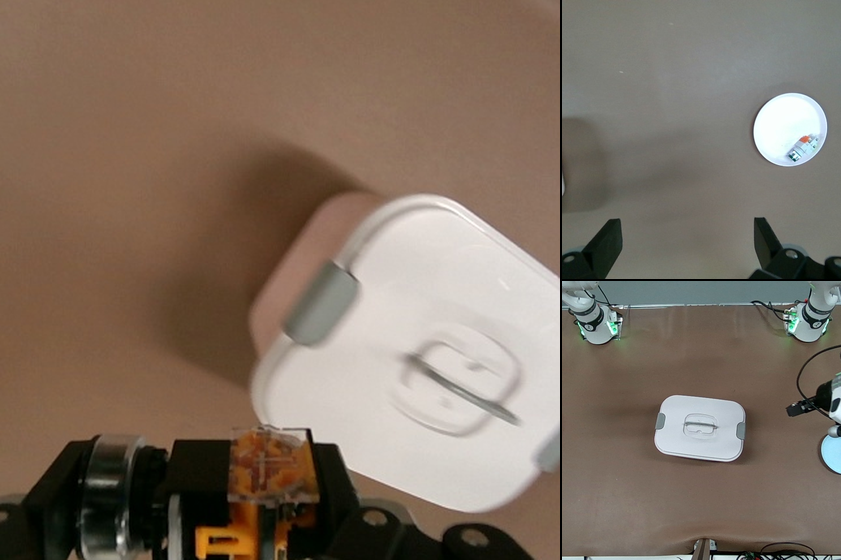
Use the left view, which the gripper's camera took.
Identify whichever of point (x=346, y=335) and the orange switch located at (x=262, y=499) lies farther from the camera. Point (x=346, y=335).
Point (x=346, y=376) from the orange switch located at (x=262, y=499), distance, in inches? 12 inches.
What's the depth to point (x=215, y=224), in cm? 50 centimeters.
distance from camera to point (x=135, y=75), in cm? 43 centimeters.
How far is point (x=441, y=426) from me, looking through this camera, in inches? 19 inches.
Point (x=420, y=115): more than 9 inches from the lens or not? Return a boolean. True
